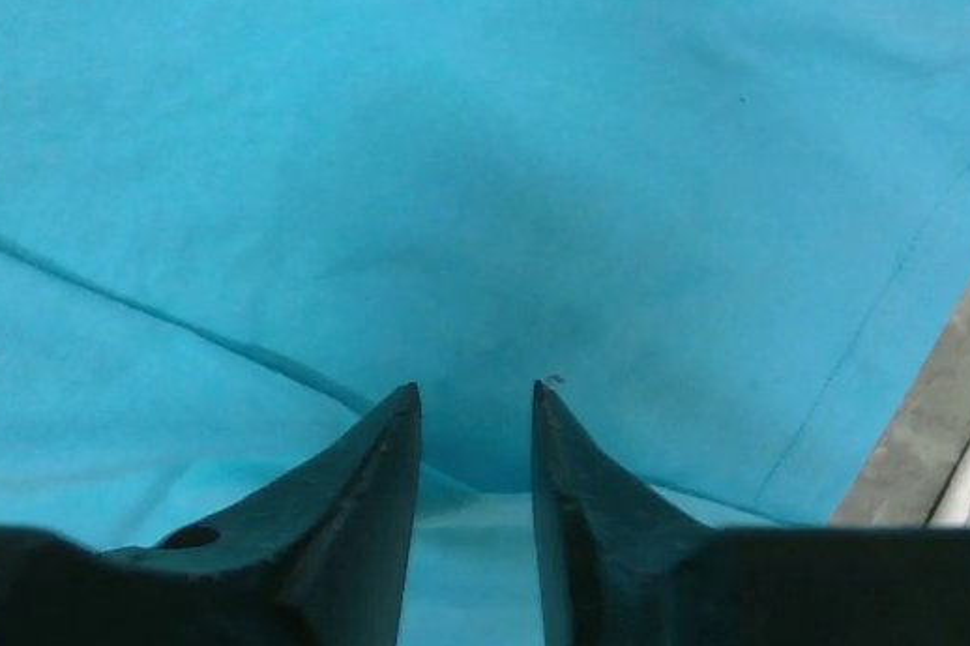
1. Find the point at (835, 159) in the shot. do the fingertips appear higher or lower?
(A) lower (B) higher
(A)
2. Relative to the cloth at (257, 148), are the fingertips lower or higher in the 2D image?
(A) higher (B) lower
(B)
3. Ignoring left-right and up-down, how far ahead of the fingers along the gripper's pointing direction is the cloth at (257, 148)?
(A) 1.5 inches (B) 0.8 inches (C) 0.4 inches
(A)
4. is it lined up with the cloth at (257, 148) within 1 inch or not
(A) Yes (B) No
(B)
